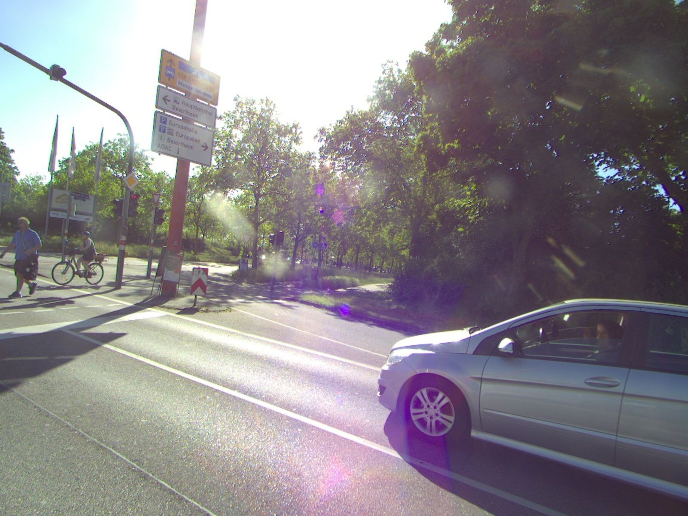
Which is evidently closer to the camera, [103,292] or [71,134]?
[103,292]

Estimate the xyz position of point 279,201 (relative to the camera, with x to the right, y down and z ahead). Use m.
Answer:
(-5.08, -4.30, 33.23)

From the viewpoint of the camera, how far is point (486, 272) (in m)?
15.7

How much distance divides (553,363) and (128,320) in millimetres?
7625

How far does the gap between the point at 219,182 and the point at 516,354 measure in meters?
31.8

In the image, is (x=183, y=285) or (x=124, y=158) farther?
(x=124, y=158)

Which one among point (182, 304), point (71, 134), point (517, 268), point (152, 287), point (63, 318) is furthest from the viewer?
point (71, 134)

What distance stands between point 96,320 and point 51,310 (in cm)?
130

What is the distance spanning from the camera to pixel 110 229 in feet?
243

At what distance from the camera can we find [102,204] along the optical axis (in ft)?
127

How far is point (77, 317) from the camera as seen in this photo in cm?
785

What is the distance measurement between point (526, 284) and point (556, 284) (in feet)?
3.25

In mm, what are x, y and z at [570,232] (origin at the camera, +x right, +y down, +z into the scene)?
(8267, -876, 15952)

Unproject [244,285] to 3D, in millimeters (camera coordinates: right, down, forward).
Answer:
(-5843, 1533, 24403)

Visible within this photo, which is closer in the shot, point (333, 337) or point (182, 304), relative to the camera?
point (333, 337)

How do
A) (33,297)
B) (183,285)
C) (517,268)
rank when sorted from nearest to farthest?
(33,297)
(517,268)
(183,285)

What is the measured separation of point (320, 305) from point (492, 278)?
6.45m

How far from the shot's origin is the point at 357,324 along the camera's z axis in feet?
42.5

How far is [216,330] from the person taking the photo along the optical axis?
874cm

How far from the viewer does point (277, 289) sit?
23299 mm

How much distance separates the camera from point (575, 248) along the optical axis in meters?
15.7

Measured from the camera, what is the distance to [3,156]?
54.7 meters

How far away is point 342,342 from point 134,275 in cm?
1388
